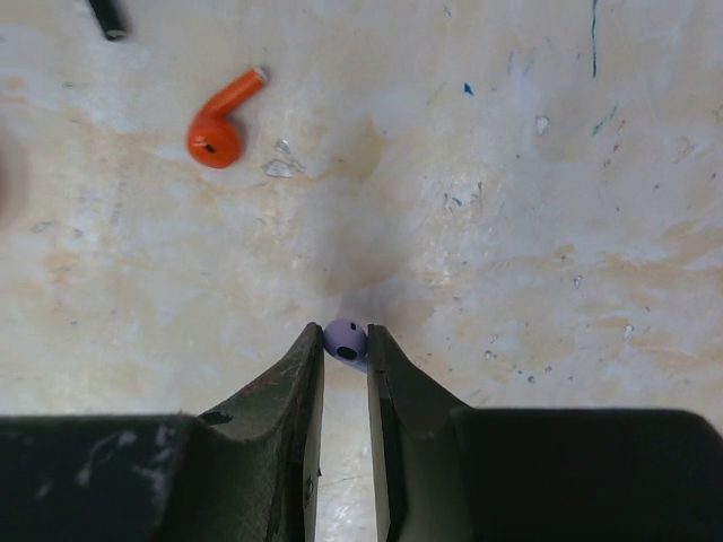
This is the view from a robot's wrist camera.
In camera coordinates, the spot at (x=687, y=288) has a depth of sixteen centimetres.
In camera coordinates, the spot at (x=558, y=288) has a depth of sixteen centimetres.
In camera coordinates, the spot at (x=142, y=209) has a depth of fifteen centimetres.
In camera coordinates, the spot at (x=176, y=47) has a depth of thirteen centimetres.
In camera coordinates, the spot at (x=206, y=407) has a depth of eighteen centimetres.
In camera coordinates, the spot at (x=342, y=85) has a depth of thirteen centimetres.
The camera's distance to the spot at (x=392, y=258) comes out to fifteen centimetres.
